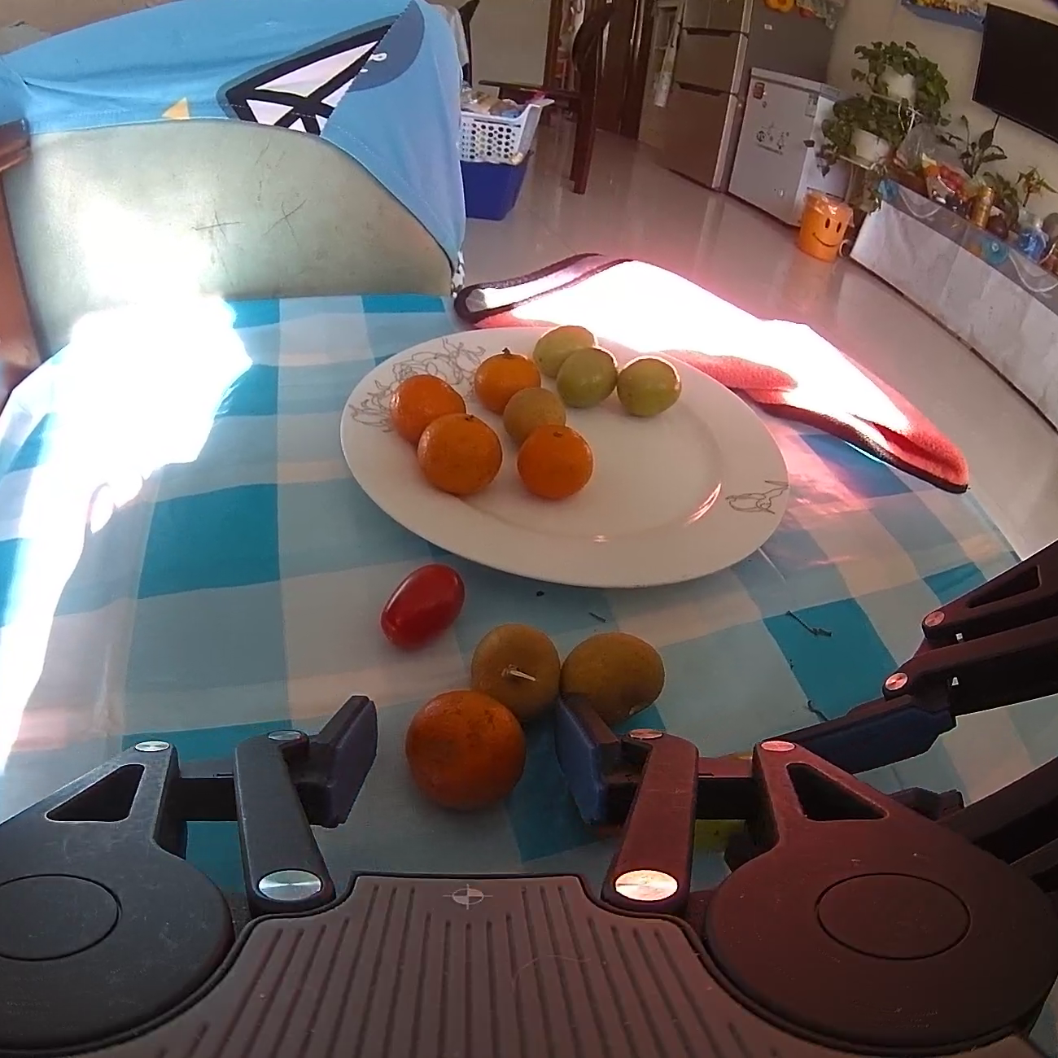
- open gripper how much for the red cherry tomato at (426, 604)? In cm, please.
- About 2.0cm.
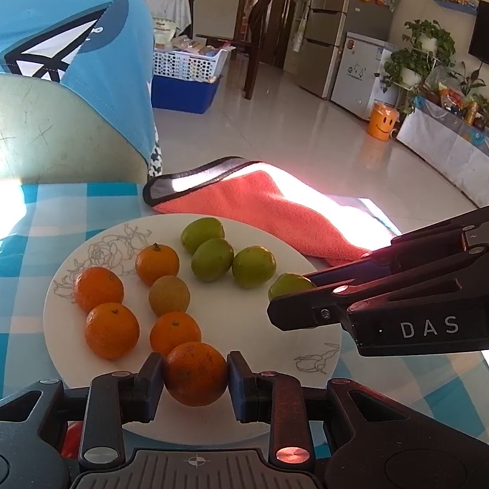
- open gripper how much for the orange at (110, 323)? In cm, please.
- About 3.2cm.
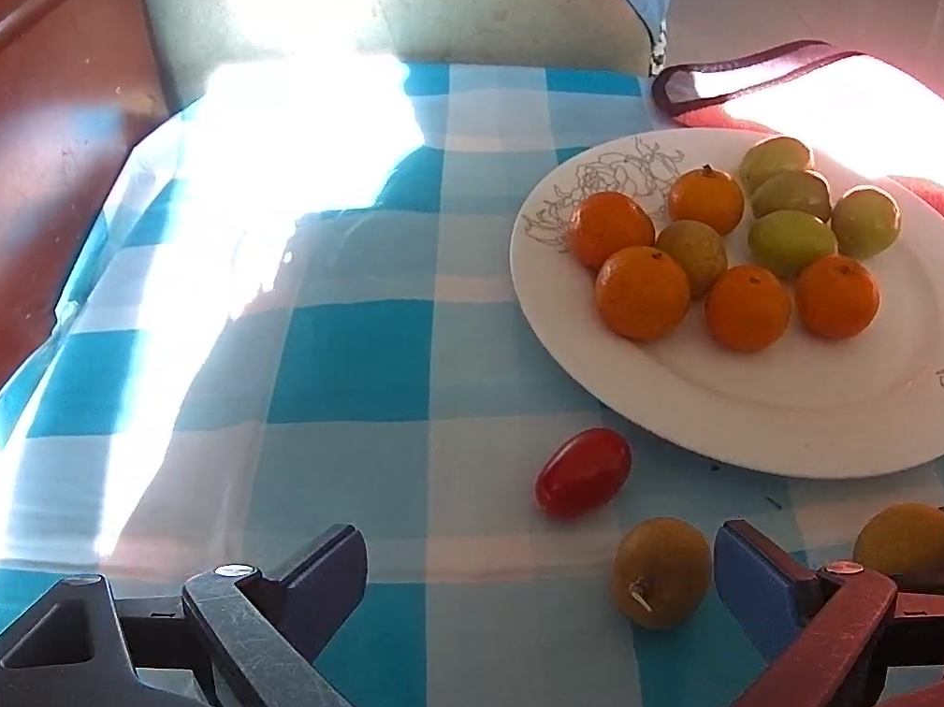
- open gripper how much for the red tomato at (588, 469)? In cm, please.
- About 2.1cm.
